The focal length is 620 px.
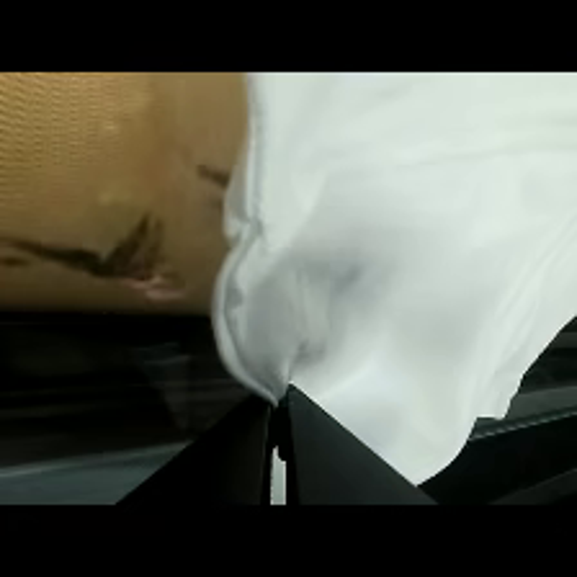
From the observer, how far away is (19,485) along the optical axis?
6.31 inches

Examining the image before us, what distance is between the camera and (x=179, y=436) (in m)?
0.186

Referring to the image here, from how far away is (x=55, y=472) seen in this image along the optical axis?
16.5 cm

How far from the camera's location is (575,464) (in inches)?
15.17

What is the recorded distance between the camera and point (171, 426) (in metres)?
0.182

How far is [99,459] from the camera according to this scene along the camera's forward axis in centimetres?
17.1

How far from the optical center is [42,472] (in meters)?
0.163

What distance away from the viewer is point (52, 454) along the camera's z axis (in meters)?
0.161

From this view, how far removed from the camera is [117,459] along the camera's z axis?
0.576 feet
